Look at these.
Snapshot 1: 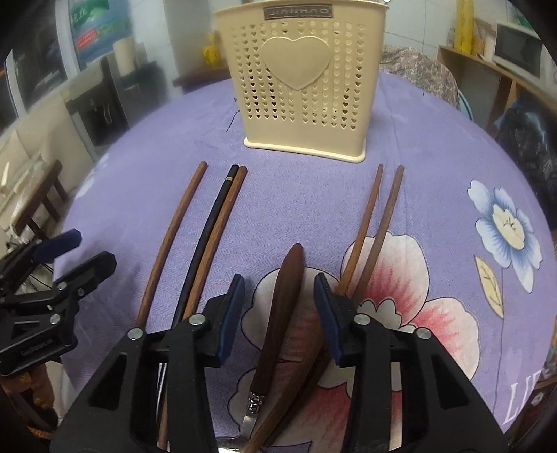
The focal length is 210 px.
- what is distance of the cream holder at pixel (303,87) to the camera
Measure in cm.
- ~15.4 centimetres
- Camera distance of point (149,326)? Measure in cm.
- ~11.4 centimetres
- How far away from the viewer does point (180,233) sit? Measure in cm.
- ~16.0 centimetres
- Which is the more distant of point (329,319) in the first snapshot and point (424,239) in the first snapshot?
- Point (424,239) in the first snapshot
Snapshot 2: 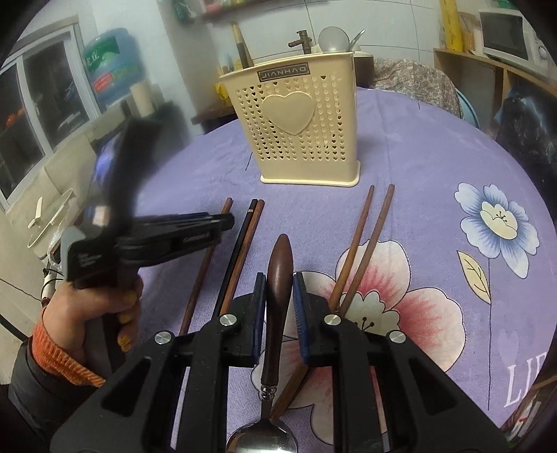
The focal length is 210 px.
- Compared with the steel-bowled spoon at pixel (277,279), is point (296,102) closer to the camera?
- No
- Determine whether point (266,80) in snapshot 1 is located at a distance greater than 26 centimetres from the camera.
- No
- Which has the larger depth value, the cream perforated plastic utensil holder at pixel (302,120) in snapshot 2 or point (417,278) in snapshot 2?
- The cream perforated plastic utensil holder at pixel (302,120) in snapshot 2
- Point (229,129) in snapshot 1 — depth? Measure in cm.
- ~25.7 centimetres
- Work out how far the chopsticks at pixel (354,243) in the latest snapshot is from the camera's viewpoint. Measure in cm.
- ~18.9 centimetres
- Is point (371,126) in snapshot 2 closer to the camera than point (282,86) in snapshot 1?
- No
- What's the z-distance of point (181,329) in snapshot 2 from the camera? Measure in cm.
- ~16.6 centimetres
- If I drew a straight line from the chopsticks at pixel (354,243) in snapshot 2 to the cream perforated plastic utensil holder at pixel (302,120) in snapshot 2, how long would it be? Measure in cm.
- ~13.4 centimetres
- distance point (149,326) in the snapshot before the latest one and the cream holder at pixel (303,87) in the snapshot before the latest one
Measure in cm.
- ~21.8 centimetres
